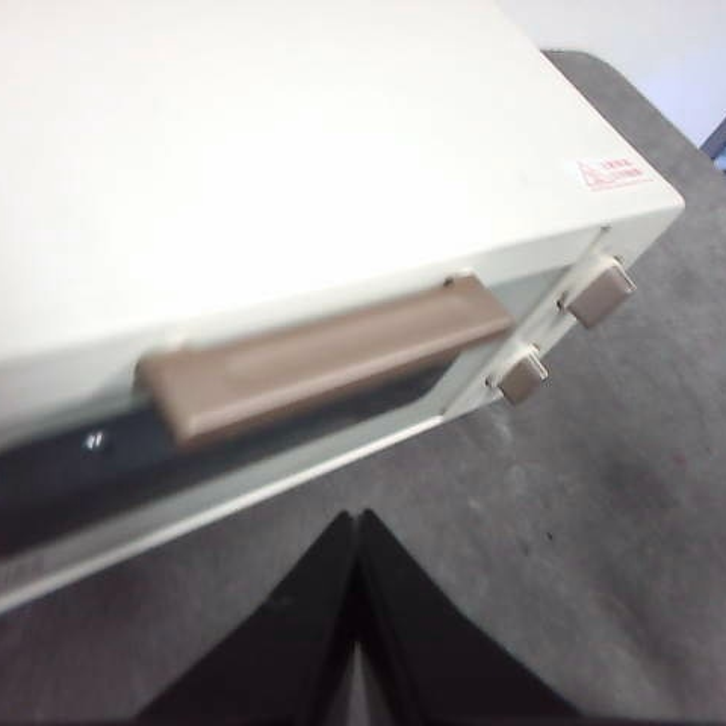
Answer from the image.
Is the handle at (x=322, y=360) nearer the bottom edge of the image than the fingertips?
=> no
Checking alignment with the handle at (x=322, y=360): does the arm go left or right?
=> left
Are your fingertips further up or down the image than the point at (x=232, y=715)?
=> up
